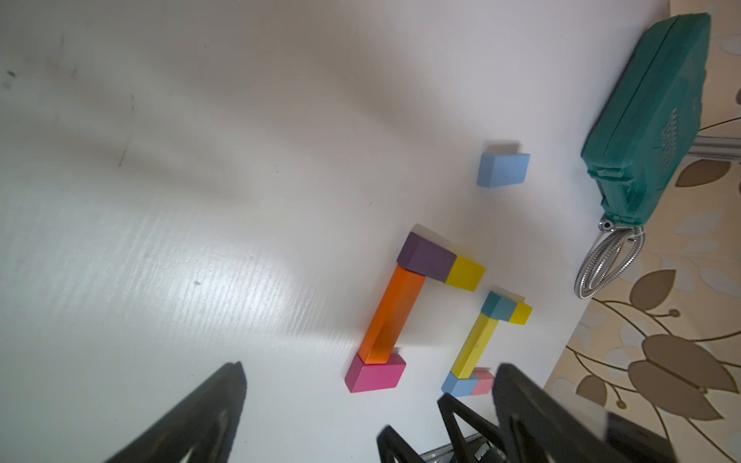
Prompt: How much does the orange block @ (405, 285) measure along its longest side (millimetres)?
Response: 88 mm

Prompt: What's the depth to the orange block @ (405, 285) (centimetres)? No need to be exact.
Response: 23 cm

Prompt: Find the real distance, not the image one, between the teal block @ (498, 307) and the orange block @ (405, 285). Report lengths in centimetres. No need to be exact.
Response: 18 cm

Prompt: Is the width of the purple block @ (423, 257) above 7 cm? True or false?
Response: False

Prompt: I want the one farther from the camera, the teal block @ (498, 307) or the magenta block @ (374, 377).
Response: The teal block

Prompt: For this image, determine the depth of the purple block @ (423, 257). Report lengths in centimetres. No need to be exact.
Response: 23 cm

